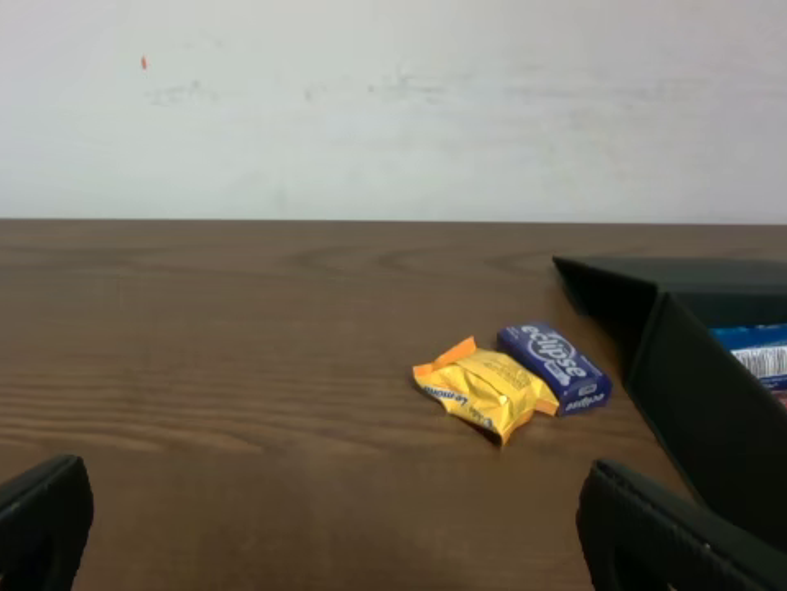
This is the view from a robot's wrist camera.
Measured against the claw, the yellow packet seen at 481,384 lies right.
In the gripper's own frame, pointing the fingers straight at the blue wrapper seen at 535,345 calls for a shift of 14.2 centimetres to the right and 12.0 centimetres down.
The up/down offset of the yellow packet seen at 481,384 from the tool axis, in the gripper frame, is 12.3 centimetres down.
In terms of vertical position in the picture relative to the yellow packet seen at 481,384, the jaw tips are further down.
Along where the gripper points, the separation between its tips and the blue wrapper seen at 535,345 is 24.5 centimetres.
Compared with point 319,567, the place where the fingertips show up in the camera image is higher.
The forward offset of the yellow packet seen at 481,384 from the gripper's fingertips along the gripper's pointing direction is 20.3 centimetres.
